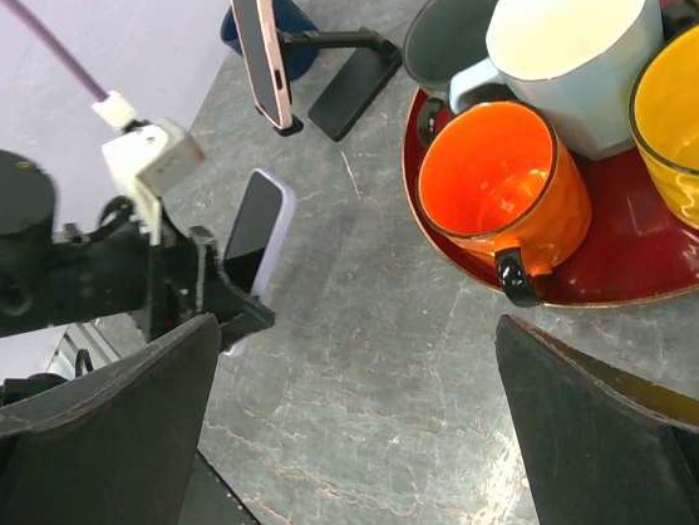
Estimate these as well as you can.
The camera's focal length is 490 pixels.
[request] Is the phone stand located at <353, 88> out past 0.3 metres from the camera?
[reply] yes
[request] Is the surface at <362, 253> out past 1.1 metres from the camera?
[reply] no
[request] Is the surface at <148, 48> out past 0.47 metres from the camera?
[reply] yes
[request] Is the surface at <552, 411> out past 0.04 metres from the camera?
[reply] yes
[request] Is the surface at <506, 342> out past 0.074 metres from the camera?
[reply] yes
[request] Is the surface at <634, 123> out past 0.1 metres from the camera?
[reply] yes
